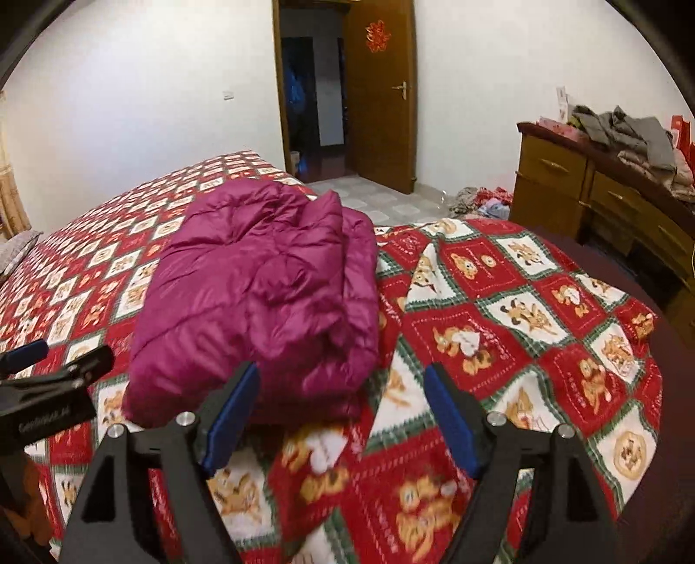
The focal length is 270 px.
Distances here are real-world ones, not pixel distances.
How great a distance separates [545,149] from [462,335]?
923mm

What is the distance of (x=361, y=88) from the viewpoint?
2.02 m

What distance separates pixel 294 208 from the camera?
0.920 feet

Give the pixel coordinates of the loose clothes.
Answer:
(626,130)

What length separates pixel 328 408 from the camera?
6.10 inches

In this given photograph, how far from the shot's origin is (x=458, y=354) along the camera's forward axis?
0.661 ft

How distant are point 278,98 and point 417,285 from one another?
96.93 inches

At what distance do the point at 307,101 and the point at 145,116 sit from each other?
188.4 centimetres

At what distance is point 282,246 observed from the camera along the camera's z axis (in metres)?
0.20

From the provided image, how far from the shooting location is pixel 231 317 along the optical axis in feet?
0.47

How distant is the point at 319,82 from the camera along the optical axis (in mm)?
2417

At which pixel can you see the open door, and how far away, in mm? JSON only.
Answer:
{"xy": [382, 96], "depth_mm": 1853}

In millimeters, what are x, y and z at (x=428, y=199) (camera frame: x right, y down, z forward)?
(752, -825, 2079)

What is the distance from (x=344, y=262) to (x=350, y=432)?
0.13 m

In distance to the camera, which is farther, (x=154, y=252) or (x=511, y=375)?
(x=154, y=252)

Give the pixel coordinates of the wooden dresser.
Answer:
(565, 182)

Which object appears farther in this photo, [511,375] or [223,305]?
[511,375]

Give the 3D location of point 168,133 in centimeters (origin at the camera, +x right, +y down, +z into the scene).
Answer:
(-142.1, -134.7, 155.9)

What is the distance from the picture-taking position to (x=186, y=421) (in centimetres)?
6.6

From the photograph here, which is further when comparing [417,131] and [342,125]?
[342,125]

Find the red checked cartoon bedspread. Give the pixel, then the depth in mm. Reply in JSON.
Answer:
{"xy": [513, 313], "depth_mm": 230}
